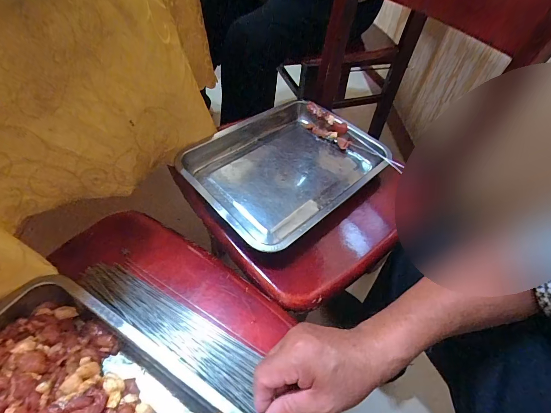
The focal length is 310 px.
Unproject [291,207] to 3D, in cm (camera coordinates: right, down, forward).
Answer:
(2.7, 0.1, 52.9)

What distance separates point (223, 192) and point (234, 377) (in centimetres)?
29.2

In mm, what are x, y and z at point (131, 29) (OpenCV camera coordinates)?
(-175, -215, 371)

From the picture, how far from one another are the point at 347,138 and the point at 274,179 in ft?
0.614

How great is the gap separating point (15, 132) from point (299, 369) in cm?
39.9

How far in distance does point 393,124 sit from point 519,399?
3.694 feet

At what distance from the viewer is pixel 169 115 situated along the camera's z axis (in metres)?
0.480

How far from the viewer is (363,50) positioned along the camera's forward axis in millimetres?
967

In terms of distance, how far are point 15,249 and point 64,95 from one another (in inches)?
7.39

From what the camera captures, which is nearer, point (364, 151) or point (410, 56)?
point (364, 151)

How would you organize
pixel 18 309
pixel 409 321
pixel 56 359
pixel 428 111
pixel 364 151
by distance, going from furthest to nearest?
pixel 428 111
pixel 364 151
pixel 18 309
pixel 56 359
pixel 409 321

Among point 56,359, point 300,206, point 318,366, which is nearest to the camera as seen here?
point 318,366

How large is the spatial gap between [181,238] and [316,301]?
227mm

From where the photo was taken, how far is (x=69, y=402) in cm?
30.4

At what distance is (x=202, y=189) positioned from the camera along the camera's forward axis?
488 mm

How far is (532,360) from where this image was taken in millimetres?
357

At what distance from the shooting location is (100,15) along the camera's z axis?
335 millimetres

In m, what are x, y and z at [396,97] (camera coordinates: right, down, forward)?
(0.496, -0.446, 1.247)

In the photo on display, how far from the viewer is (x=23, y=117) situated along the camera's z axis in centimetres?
34.6

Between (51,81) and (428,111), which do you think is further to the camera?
(428,111)

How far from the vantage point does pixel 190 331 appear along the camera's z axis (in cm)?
38.6

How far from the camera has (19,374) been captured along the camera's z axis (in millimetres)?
307
